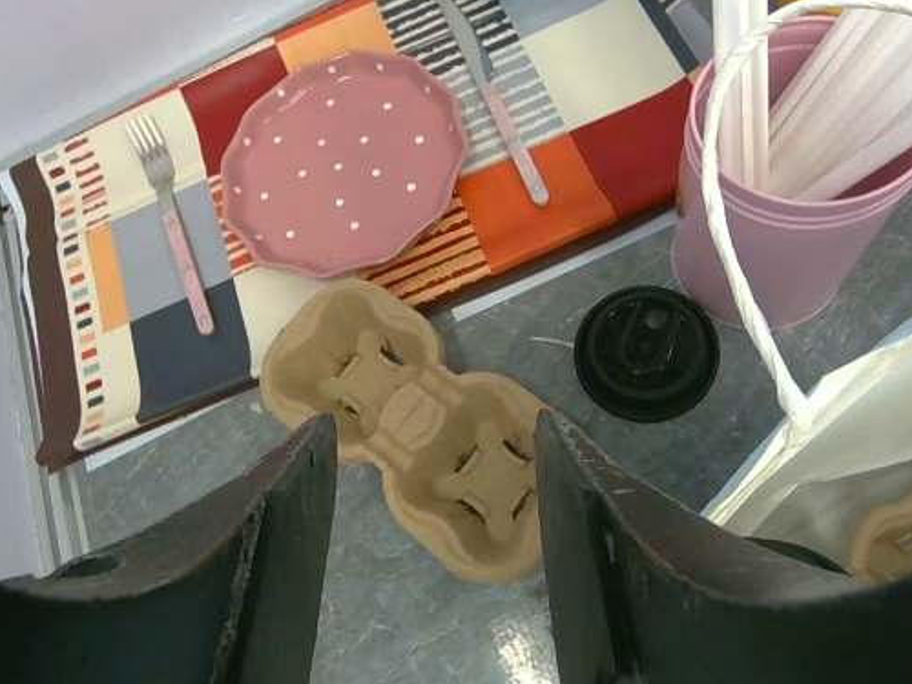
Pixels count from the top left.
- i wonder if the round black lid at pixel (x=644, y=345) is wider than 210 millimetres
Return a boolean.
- false
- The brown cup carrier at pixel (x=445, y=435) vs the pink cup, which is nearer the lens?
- the pink cup
